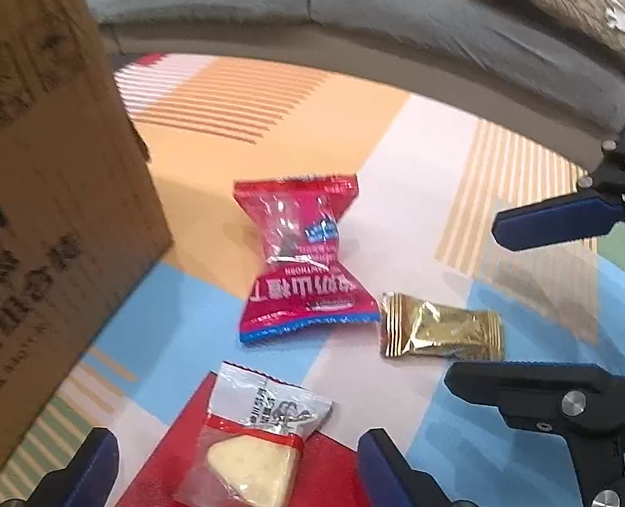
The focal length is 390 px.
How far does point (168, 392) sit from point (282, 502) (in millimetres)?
66

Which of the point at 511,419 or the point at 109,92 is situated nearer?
the point at 511,419

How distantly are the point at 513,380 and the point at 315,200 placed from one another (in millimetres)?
102

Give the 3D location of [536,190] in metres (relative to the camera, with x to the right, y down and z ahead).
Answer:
(0.155, -0.050, 0.232)

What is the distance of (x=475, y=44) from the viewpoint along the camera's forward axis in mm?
633

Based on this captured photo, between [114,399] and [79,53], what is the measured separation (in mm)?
136

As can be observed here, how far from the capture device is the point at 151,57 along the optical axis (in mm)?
371

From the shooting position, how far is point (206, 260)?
185 mm

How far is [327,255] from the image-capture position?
5.98 inches

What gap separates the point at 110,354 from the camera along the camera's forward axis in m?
0.151

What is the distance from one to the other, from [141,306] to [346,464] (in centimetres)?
11.6

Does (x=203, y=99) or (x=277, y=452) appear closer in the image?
(x=277, y=452)

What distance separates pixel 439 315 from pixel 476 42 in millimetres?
711

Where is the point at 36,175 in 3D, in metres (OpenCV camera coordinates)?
(-0.084, -0.029, 0.097)

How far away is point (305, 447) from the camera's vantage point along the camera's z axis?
0.427 feet

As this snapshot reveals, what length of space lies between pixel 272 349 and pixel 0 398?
0.377 ft

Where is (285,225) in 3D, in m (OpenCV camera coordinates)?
(-0.011, -0.011, 0.159)

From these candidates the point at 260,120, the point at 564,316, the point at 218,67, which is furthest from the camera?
the point at 218,67

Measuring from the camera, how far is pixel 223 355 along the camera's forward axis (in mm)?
153

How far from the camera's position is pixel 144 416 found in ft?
0.439

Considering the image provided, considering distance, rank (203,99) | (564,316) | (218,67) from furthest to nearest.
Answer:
1. (218,67)
2. (203,99)
3. (564,316)

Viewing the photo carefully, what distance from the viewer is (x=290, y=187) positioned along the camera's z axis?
166 millimetres

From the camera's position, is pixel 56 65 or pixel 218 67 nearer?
pixel 56 65
